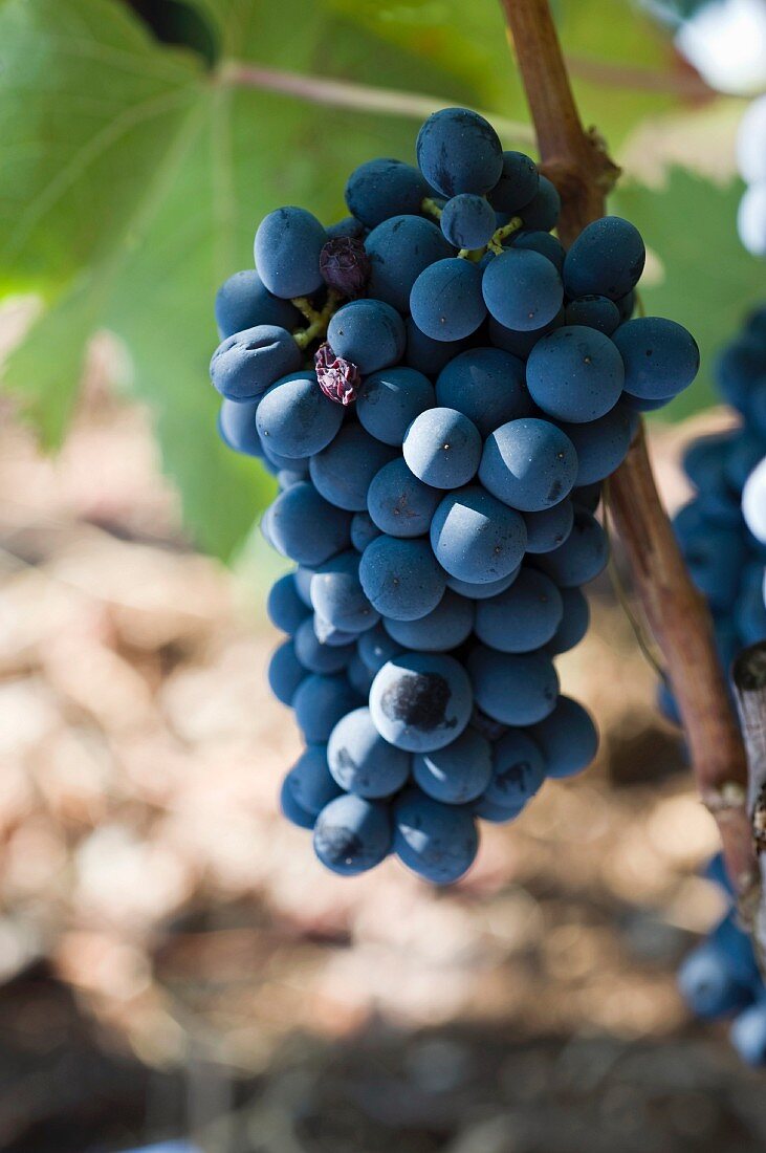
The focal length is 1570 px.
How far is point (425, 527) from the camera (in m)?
0.240
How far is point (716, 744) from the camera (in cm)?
27.4
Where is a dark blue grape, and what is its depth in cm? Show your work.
Location: (420, 701)
Edges: (374, 724), (466, 677)
Size in pixels = √((466 - 374)² + (724 - 677)²) = 103 px
Real size ≈ 1.7 cm
Depth = focal length × real size / size in pixels = 1570 × 1.7 / 103 = 25.9 cm
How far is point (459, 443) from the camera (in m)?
0.230
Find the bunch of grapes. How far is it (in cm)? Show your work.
Location: (436, 483)
Edges: (413, 864), (459, 108)
Size in pixels = √((459 - 413)² + (864 - 108)²) = 757 px
Real size ≈ 11.6 cm
Depth = focal length × real size / size in pixels = 1570 × 11.6 / 757 = 24.1 cm
